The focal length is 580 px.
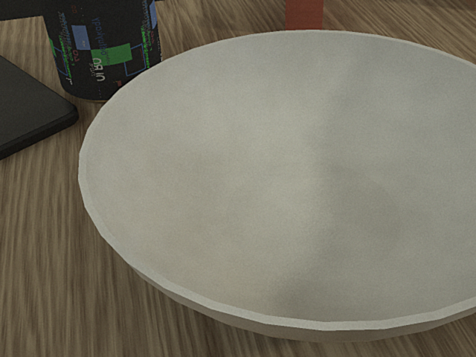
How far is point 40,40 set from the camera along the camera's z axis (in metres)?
0.430

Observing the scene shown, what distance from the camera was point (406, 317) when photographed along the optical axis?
6.61 inches

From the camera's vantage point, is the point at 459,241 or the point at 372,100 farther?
the point at 372,100

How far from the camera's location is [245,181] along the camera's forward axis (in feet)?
0.950

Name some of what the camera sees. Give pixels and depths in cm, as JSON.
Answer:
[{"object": "bowl", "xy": [295, 183], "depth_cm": 28.7}]

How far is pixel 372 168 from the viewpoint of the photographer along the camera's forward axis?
293 millimetres

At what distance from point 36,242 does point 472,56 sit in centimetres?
29.8

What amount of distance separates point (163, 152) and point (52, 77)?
0.145 m

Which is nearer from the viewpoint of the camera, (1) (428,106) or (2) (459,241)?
(2) (459,241)

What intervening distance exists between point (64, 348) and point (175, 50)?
0.802 feet

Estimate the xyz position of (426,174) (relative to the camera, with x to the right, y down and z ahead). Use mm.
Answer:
(91, -2, 280)

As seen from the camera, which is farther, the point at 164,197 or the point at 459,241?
the point at 164,197

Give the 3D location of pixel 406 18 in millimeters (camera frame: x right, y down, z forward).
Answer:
(126, -120, 436)

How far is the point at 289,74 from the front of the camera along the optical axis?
0.318 m

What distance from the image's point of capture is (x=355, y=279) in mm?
238

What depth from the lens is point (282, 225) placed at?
0.867ft

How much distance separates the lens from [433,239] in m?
0.252

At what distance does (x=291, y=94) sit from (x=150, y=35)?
0.312ft
